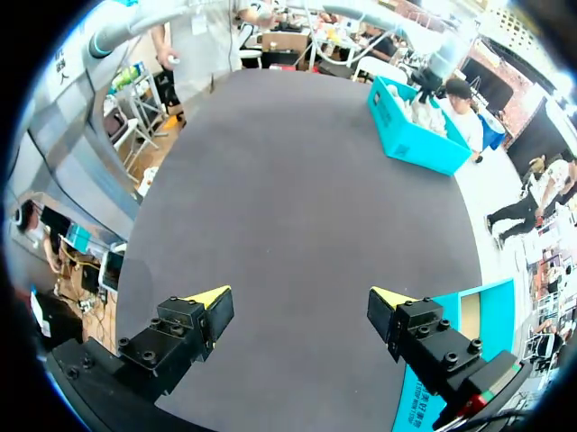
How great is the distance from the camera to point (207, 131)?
1.565ft

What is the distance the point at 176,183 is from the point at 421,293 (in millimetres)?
631

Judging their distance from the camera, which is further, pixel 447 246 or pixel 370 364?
pixel 447 246

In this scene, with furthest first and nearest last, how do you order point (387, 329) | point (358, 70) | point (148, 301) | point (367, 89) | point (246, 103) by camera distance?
point (358, 70) → point (367, 89) → point (246, 103) → point (148, 301) → point (387, 329)

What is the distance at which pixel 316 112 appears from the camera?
561mm

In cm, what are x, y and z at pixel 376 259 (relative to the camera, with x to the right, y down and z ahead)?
(15.4, 7.9, 36.4)

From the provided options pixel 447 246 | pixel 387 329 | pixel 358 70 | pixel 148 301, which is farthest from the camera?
pixel 358 70

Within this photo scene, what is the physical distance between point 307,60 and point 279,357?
3.35 m

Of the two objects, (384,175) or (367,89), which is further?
(367,89)

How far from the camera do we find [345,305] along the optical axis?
12.54 inches

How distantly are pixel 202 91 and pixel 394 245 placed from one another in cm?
109.0

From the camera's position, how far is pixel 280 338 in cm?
28.1

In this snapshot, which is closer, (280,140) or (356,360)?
(356,360)

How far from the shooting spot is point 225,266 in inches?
12.80

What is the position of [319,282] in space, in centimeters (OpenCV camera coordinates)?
(3.3, 11.1, 33.3)

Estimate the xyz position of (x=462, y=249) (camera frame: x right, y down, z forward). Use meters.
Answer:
(0.465, 0.082, 0.399)

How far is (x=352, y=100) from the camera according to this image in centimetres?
64.1

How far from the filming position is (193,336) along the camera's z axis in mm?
61

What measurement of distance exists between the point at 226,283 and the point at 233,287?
0.01 meters

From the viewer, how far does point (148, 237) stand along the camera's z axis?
323 millimetres

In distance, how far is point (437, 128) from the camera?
0.48 metres

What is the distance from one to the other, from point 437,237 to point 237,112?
0.71m
